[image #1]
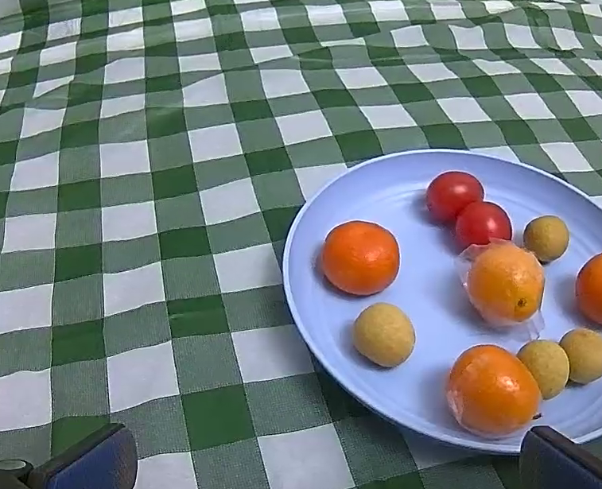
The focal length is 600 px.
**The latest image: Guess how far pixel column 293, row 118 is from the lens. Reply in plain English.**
Estimated at 410 mm.

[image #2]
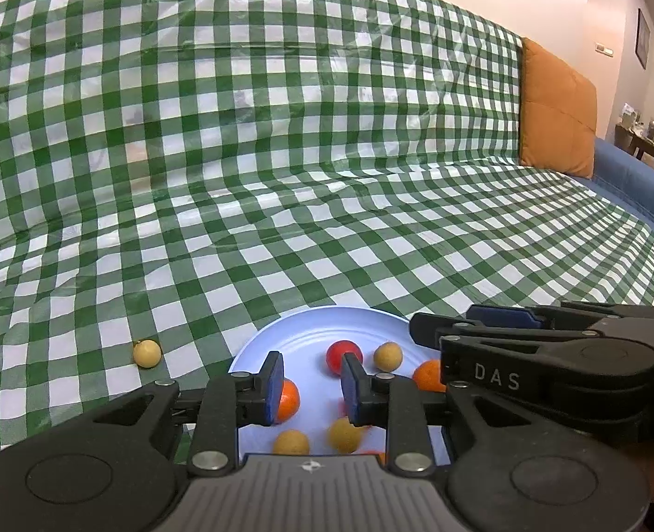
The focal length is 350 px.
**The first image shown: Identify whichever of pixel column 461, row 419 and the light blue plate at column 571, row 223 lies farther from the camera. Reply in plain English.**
The light blue plate at column 571, row 223 sits farther back.

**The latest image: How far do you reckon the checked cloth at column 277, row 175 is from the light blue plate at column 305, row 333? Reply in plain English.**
That's roughly 365 mm.

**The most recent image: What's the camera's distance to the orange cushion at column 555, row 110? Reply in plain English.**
Depth: 872 mm.

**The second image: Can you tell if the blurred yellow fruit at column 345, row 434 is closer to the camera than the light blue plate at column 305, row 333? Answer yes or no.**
Yes

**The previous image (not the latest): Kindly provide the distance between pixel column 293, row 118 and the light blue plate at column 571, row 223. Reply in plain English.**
Best guess: 200 mm.

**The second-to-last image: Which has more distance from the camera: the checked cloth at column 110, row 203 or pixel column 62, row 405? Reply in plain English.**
The checked cloth at column 110, row 203 is the farther one.

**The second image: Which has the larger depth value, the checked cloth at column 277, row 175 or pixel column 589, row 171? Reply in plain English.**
Pixel column 589, row 171 is deeper.

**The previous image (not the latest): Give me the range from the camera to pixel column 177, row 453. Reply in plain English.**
Depth: 231 mm.

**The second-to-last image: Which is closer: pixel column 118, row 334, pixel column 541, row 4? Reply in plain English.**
The nearer one is pixel column 118, row 334.

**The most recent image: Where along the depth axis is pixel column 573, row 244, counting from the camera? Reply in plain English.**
Pixel column 573, row 244 sits about 569 mm away.

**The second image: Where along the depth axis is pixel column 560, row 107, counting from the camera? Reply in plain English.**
Close to 874 mm.

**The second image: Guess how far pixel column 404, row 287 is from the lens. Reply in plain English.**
Depth: 410 mm.

